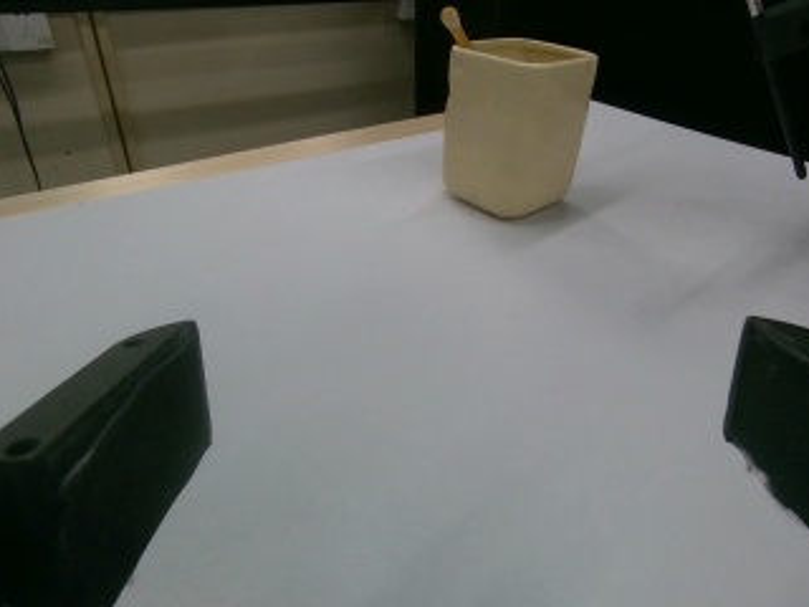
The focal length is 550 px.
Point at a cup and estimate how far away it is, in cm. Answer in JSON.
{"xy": [514, 122], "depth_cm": 36.2}
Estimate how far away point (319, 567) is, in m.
0.183
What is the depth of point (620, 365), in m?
0.278
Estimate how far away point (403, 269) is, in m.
0.345
